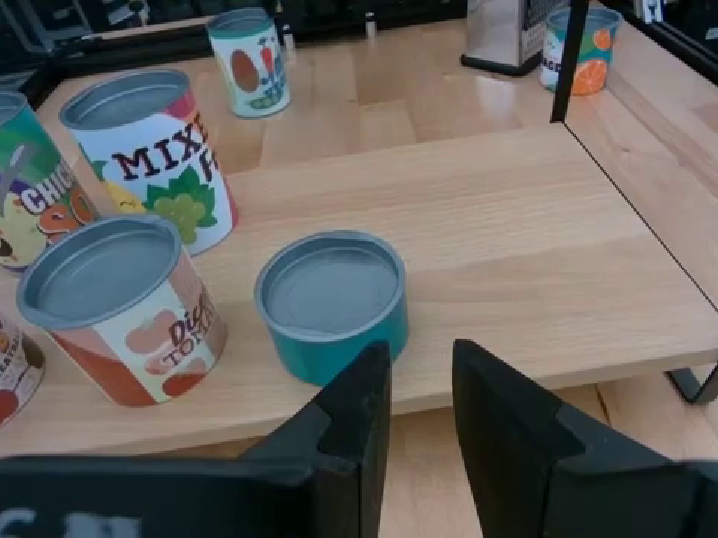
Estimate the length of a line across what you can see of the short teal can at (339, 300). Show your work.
Physical span ~ 6.0 cm
Edges: (268, 328), (405, 276)
Apparent span = sqrt((405 - 268)**2 + (328 - 276)**2) = 147 px
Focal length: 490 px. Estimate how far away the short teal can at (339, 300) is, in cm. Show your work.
Depth = focal length * physical span / apparent span = 490 * 6.0 / 147 = 20.0 cm
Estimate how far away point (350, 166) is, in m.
0.330
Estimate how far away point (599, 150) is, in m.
0.391
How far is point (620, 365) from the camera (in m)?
0.200
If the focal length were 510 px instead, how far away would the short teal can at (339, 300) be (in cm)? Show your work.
Depth = focal length * physical span / apparent span = 510 * 6.0 / 147 = 20.8 cm
